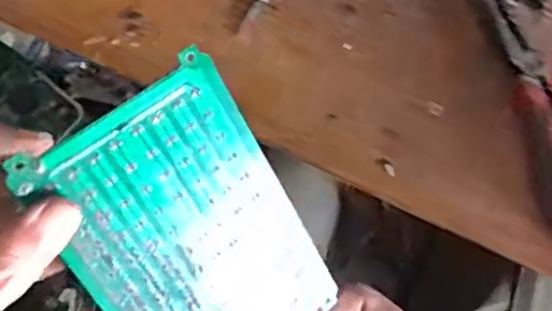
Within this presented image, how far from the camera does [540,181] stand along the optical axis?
32.7 cm

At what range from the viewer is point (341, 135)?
360mm

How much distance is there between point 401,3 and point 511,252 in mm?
147

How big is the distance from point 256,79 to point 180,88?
128 mm

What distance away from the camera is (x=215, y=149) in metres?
0.255

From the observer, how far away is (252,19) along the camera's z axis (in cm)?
37.0

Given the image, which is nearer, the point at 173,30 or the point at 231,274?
the point at 231,274

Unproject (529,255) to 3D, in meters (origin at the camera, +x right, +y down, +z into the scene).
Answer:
(0.126, 0.049, 0.323)

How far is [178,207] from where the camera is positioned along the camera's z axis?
0.255 metres

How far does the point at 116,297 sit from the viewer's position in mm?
253

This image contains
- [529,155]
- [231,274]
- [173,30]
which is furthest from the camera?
[173,30]

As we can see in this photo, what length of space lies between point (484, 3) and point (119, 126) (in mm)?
224

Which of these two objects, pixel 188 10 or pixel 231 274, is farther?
pixel 188 10

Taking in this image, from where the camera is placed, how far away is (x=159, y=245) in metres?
0.256

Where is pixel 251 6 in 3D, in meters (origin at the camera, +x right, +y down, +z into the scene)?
(-0.014, -0.087, 0.372)

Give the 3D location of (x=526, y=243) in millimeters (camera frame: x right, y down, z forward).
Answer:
(125, 43, 323)

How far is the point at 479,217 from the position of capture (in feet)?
1.090

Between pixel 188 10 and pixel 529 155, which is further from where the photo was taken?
pixel 188 10

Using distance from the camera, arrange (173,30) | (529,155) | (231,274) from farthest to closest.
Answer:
(173,30) → (529,155) → (231,274)

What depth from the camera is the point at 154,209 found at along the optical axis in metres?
0.251

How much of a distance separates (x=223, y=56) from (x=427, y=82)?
115 mm

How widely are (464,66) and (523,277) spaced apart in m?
0.190
